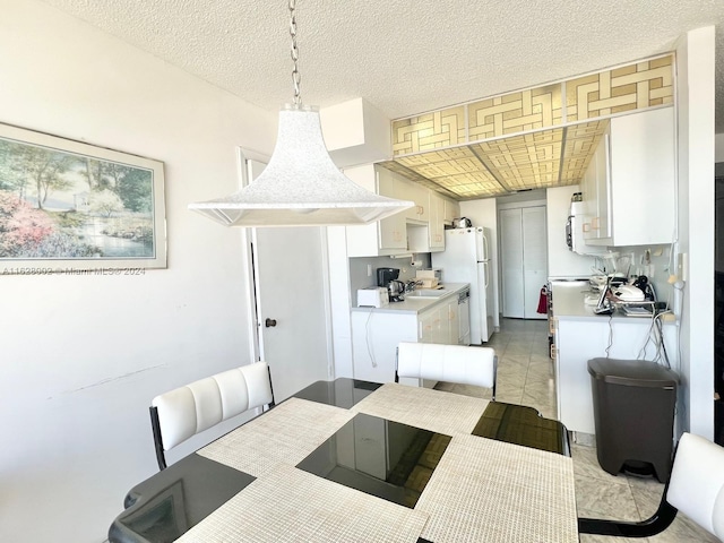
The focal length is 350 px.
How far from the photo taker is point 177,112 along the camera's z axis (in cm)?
203

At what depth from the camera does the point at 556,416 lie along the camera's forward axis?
2748 millimetres

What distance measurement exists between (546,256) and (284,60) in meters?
5.34

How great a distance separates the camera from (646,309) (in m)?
2.31

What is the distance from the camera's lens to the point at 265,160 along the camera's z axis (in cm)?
265

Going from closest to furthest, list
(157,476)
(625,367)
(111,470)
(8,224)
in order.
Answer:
1. (157,476)
2. (8,224)
3. (111,470)
4. (625,367)

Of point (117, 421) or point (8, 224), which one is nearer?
point (8, 224)

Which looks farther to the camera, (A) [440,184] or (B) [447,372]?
(A) [440,184]

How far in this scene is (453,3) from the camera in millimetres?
1605

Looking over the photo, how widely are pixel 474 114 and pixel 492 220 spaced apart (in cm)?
320

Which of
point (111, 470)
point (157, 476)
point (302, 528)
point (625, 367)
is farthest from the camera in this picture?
point (625, 367)

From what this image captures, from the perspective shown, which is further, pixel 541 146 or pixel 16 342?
pixel 541 146

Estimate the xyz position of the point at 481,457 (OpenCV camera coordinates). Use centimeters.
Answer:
(37, 58, 110)

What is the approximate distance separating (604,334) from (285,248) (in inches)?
91.3

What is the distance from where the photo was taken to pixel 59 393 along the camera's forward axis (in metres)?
1.51

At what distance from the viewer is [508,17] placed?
1.71 metres

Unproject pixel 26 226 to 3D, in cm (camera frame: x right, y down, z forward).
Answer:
(-134, -18, 141)

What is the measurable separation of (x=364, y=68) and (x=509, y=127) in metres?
1.12

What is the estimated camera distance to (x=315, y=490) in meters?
0.98

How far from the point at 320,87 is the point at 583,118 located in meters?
1.73

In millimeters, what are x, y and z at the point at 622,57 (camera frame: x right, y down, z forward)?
(1547, -1272, 2090)

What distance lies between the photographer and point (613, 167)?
2252 millimetres

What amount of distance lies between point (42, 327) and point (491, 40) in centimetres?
253
